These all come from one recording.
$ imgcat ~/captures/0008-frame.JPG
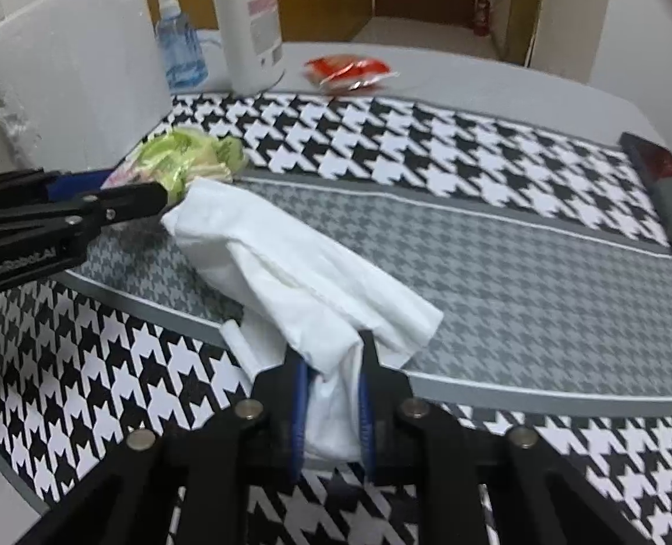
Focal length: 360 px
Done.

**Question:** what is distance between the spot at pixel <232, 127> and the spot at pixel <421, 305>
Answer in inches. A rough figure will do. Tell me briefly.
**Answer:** Just about 9 inches.

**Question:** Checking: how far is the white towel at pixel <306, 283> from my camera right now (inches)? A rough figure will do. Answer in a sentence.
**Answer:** Its depth is about 5 inches.

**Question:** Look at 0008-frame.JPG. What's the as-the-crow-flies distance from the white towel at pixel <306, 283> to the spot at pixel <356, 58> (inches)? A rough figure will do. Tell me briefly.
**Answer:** Roughly 10 inches in a straight line.

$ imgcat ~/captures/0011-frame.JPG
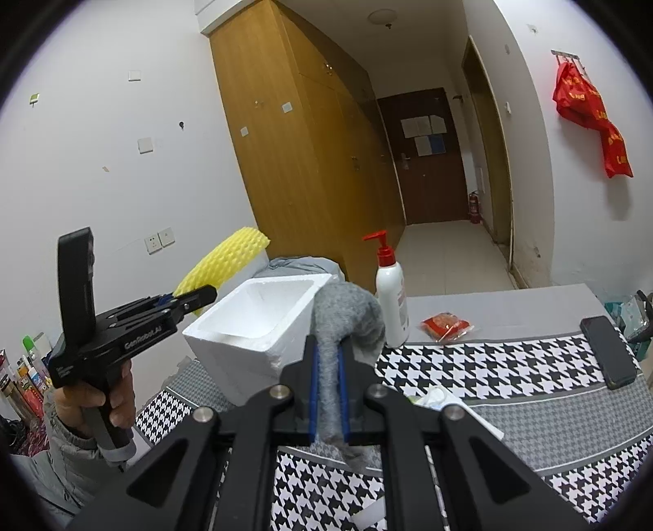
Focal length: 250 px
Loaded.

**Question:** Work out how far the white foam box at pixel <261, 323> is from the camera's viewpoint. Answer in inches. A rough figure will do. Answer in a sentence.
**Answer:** That's 18 inches.

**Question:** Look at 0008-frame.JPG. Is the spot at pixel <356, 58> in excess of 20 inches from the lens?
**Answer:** No

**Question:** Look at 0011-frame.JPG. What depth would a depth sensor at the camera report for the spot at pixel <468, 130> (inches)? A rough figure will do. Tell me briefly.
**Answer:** Maybe 100 inches.

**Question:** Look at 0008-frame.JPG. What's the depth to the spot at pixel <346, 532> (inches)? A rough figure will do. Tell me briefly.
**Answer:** About 4 inches.

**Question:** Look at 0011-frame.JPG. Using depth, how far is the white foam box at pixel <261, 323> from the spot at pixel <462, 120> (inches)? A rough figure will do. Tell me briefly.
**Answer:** 148 inches or so.

